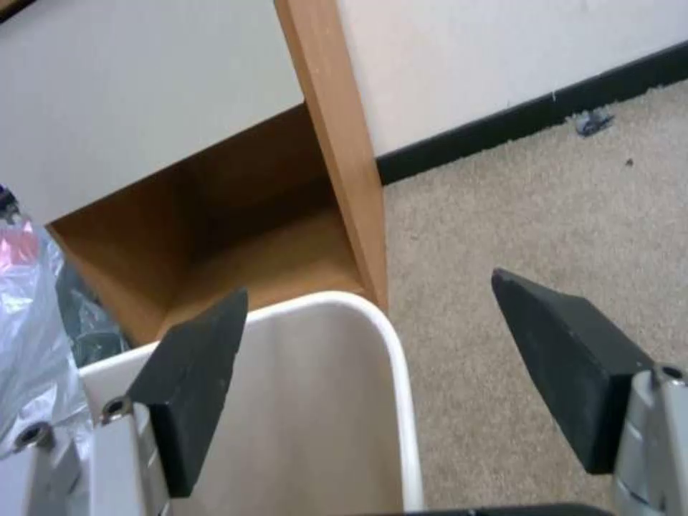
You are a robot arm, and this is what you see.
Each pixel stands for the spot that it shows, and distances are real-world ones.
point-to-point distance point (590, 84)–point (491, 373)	20.0 in
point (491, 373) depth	16.9 in
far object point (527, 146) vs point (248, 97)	point (527, 146)
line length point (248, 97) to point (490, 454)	15.4 in
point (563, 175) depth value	23.5 in
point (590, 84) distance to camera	25.8 in
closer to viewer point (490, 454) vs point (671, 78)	point (490, 454)
